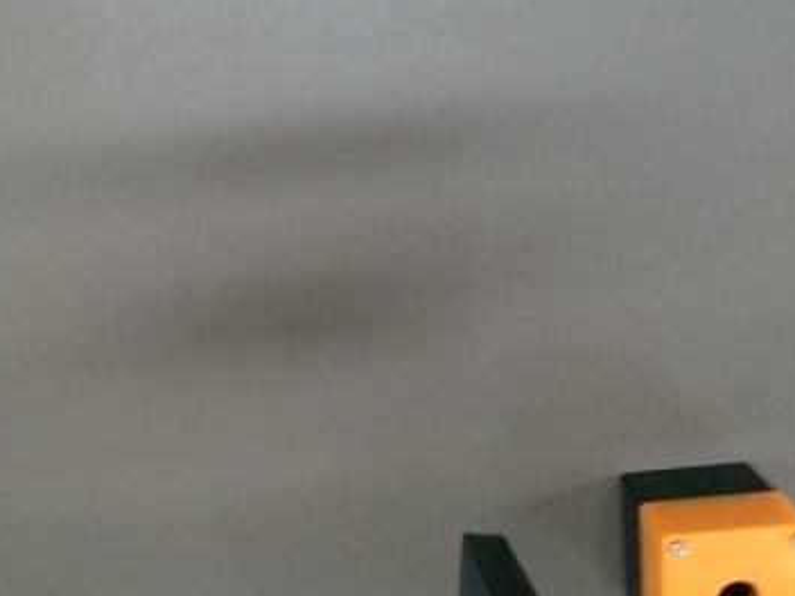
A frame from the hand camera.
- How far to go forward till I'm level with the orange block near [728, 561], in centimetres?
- 24.2 cm
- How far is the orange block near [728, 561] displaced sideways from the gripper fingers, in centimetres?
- right: 23.6 cm
